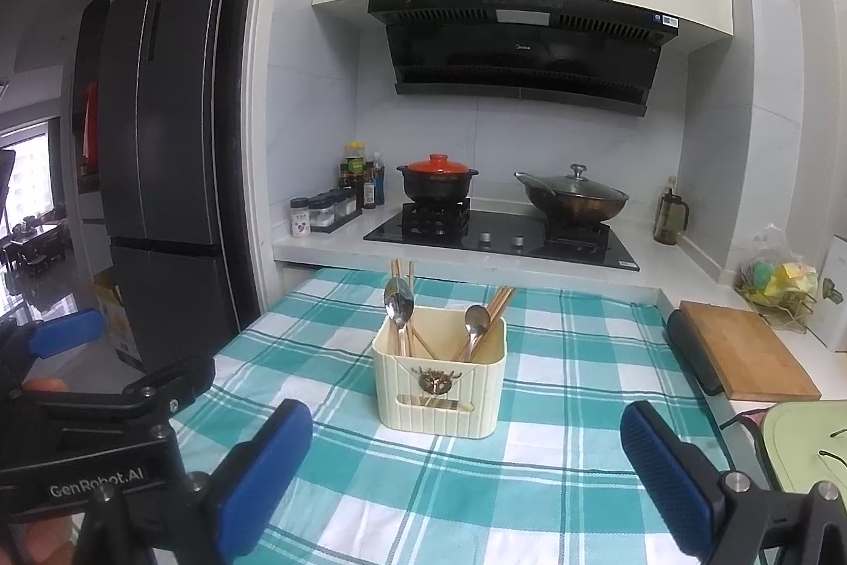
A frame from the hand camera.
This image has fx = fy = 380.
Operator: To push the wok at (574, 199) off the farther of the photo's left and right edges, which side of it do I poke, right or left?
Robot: Right
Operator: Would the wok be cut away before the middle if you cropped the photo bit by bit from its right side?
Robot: Yes
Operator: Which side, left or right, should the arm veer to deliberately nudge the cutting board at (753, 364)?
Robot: Right
